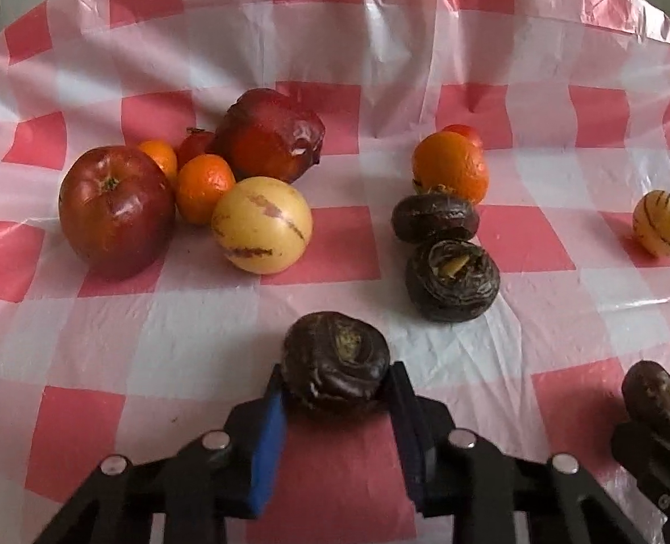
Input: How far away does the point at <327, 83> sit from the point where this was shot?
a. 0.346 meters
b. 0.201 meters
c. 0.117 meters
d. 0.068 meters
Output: b.
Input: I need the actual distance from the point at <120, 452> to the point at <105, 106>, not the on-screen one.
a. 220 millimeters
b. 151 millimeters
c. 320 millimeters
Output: a.
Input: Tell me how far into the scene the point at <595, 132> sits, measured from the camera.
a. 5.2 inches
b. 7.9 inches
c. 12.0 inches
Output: b.
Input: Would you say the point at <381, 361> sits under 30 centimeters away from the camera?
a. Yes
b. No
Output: a.
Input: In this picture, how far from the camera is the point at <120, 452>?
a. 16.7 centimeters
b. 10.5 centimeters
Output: b.
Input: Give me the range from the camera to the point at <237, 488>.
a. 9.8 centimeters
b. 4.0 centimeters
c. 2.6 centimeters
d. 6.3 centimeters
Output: d.
